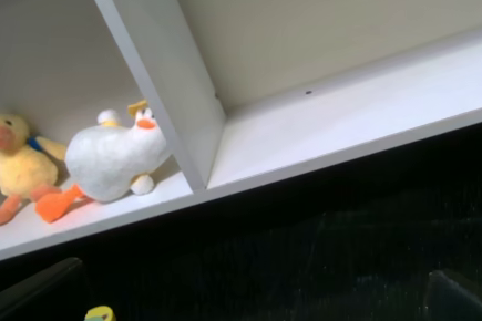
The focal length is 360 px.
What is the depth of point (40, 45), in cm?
41.6
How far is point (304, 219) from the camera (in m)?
0.38
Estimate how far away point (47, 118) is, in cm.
45.6
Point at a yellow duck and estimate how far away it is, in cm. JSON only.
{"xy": [23, 168], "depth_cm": 42.5}
